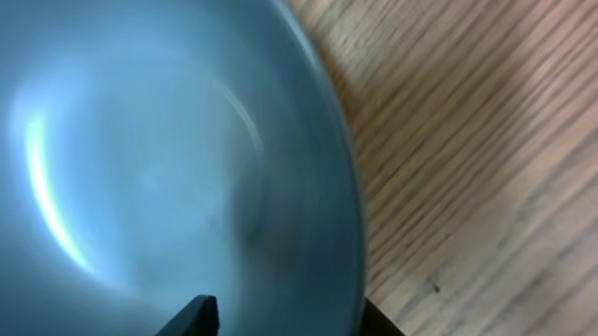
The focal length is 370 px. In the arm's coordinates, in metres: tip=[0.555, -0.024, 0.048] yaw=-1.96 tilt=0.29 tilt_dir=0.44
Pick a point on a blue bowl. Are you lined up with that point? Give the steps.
Blue bowl: pixel (118, 148)
Where the gripper would land: (298, 254)
Gap right in the picture ~ -0.073 m
Gap up in the picture ~ 0.034 m
Picture right, in the arm's axes = (cos(yaw), sin(yaw)) = (cos(-1.96), sin(-1.96)) = (-0.379, -0.925)
Picture up, in the arm's axes = (-sin(yaw), cos(yaw)) = (0.925, -0.379)
Move = gap right * picture right + gap up * picture up = -0.073 * (-0.379, -0.925) + 0.034 * (0.925, -0.379) = (0.059, 0.055) m
Target = tip + move = (0.555, -0.024) + (0.059, 0.055) = (0.614, 0.031) m
Length of the move = sqrt(0.059**2 + 0.055**2) = 0.081 m
Lined up (within 0.02 m)? 0.081 >= 0.02, so no
